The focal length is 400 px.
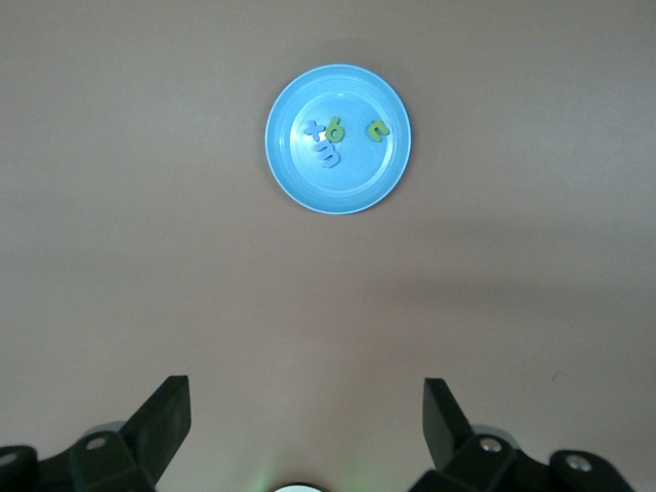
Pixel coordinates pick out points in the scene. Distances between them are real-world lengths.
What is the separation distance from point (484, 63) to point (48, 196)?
26.20 inches

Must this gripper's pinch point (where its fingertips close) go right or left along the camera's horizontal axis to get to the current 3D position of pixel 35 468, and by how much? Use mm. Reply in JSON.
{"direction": "left", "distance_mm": 64}

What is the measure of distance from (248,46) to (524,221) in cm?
46.1

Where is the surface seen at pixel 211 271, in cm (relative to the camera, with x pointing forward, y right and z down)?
(61.1, -18.4, 3.2)

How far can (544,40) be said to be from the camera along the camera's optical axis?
0.523 meters

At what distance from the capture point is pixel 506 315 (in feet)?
1.958

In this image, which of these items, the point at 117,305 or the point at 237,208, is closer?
the point at 237,208

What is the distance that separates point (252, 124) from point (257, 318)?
291 mm

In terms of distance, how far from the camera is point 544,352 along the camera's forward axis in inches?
23.79

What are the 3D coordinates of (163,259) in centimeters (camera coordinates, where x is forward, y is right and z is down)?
(61.2, -25.9, 1.5)

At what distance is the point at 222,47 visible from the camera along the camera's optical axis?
1.796ft

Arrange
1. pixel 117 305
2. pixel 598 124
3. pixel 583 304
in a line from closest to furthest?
pixel 598 124 → pixel 583 304 → pixel 117 305

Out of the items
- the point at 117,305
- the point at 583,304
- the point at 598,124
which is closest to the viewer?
the point at 598,124

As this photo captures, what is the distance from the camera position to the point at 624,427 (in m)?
0.619

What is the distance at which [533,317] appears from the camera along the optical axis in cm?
59.6

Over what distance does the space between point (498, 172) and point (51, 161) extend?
0.658 meters

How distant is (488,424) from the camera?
0.629 m

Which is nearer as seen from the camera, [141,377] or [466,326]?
[466,326]

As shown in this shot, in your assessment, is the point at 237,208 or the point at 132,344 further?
the point at 132,344

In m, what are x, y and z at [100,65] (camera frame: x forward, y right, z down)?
(0.561, -0.328, -0.264)

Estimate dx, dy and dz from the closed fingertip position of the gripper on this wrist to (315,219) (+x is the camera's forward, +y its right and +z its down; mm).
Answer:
(422, -13, -107)

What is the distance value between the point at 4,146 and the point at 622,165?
898 millimetres

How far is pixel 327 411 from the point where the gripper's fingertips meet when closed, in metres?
0.519

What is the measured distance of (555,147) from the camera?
1.797 feet

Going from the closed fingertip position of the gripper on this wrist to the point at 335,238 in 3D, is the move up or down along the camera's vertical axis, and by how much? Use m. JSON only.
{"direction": "up", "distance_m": 0.080}

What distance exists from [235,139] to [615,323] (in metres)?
0.625

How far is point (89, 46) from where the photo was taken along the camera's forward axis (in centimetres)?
55.7
